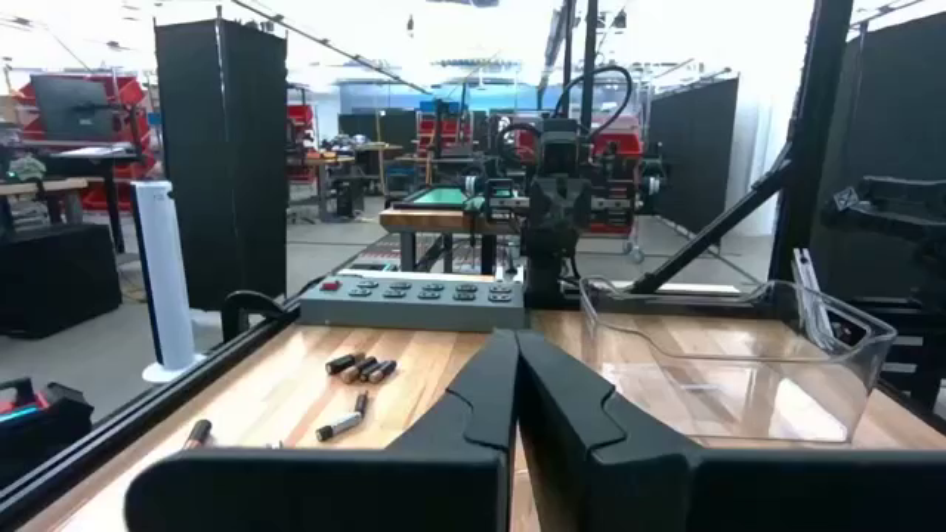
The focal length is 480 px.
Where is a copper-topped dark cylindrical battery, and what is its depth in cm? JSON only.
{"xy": [349, 376], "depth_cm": 53.1}
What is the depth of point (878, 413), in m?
0.47
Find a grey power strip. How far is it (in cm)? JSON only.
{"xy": [399, 303], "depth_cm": 66.7}
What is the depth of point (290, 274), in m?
3.88
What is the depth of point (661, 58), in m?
4.58
